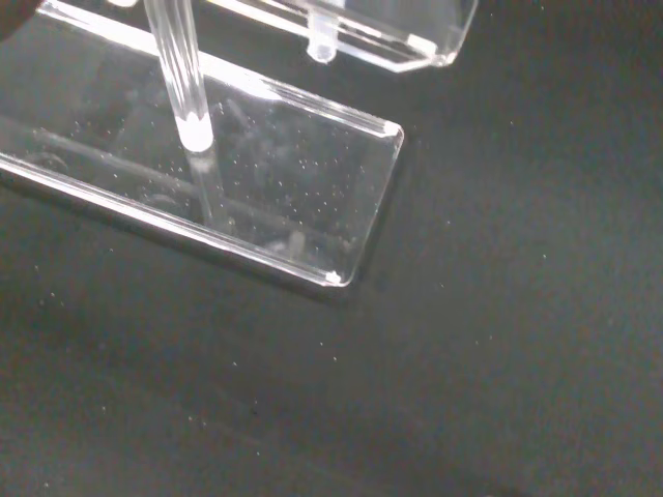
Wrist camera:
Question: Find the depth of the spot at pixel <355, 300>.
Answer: 31.0 centimetres.

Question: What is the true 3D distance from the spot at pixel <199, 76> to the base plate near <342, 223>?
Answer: 9.9 centimetres.

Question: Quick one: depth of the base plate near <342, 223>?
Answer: 32.2 centimetres.

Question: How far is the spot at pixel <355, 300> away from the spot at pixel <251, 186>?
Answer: 7.9 centimetres.

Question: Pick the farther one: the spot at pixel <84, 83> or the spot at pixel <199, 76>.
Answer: The spot at pixel <84, 83>.

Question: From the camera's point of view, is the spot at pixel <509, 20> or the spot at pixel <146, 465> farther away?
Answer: The spot at pixel <509, 20>.

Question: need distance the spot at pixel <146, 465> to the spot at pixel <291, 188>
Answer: 14.7 centimetres.

